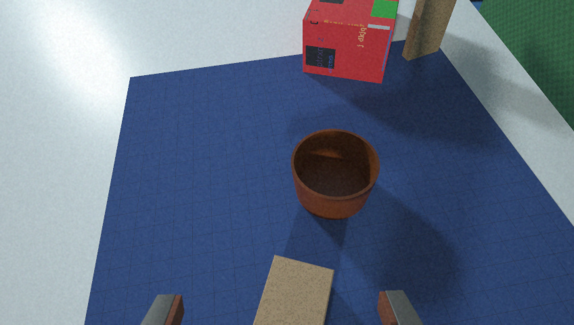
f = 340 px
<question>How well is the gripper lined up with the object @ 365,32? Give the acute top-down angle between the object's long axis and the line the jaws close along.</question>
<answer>roughly 73°</answer>
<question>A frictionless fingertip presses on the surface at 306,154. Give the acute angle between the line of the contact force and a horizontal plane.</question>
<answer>roughly 5°</answer>
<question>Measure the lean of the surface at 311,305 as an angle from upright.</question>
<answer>roughly 90°</answer>
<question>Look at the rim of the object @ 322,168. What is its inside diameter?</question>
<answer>roughly 6.5 centimetres</answer>
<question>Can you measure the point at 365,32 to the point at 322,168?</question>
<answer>roughly 14.4 centimetres</answer>
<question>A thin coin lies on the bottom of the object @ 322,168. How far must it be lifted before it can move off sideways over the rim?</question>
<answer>roughly 3.6 centimetres</answer>
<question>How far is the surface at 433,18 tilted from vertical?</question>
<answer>roughly 0°</answer>
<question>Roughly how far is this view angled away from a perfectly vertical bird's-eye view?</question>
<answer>roughly 37°</answer>
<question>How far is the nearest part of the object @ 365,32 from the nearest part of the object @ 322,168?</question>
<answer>roughly 11.4 centimetres</answer>
